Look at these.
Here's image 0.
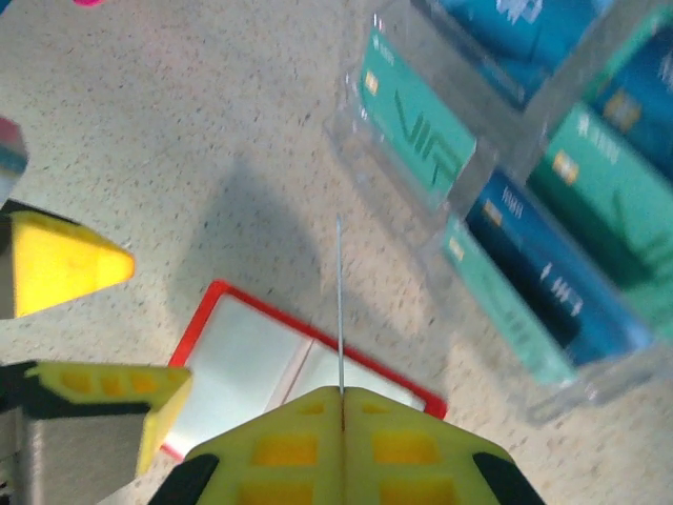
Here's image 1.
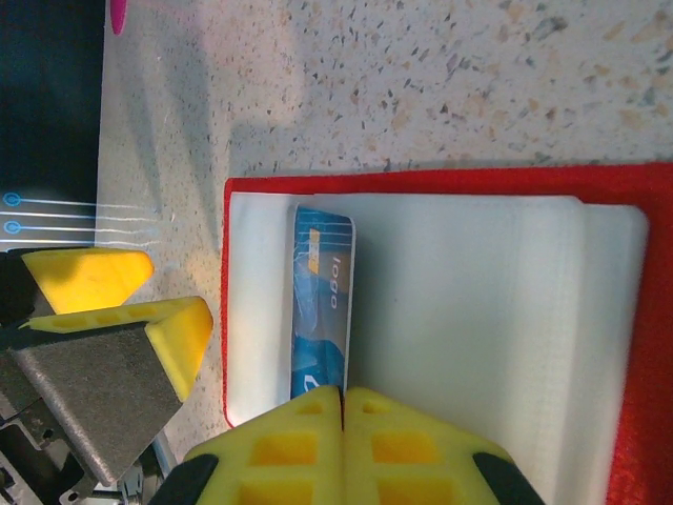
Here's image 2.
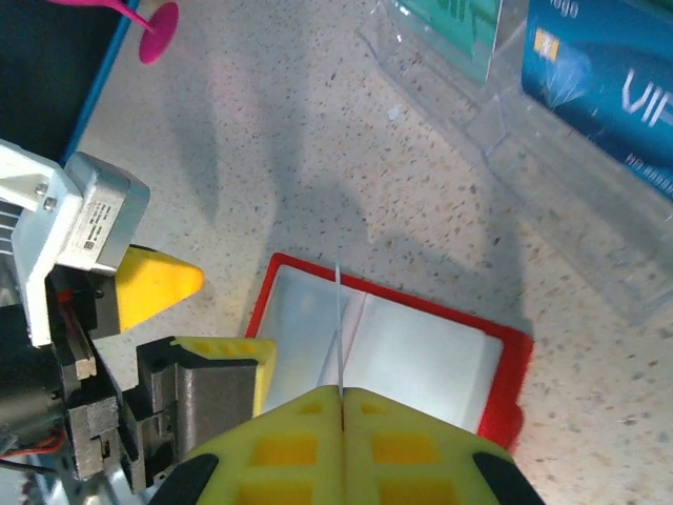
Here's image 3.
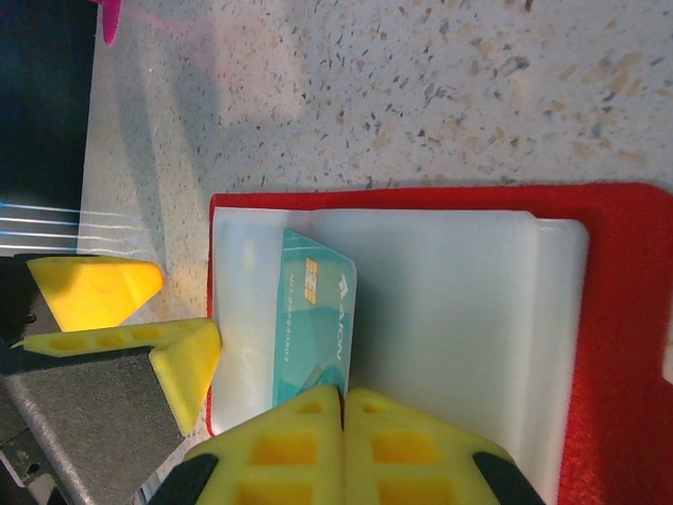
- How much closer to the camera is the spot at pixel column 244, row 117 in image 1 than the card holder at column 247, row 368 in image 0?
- 0.072 m
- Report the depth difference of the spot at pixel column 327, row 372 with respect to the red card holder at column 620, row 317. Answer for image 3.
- 0.034 m
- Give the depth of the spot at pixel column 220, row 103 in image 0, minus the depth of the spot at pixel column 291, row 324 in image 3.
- 0.197 m
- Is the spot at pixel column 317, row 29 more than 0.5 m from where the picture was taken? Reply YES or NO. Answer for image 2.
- NO
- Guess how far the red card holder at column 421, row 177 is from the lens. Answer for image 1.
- 0.092 m
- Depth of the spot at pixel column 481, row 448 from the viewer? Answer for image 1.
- 0.064 m
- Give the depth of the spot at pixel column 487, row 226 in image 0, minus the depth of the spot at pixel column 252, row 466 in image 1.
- 0.132 m
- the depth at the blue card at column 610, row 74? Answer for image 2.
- 0.128 m
